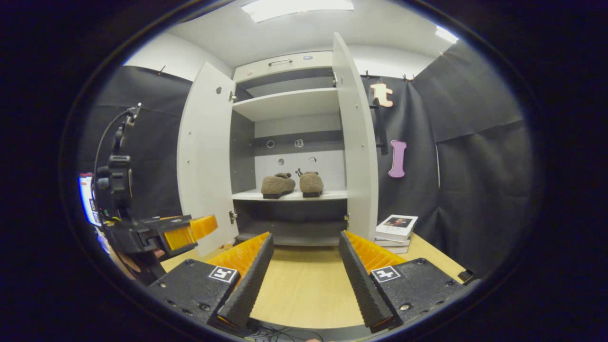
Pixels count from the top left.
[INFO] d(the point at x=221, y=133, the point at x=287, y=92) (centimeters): 33
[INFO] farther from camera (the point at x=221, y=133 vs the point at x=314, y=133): point at x=314, y=133
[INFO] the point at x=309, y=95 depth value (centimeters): 56
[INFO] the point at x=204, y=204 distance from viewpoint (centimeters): 42
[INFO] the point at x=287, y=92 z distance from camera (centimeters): 54
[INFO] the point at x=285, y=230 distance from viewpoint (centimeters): 62
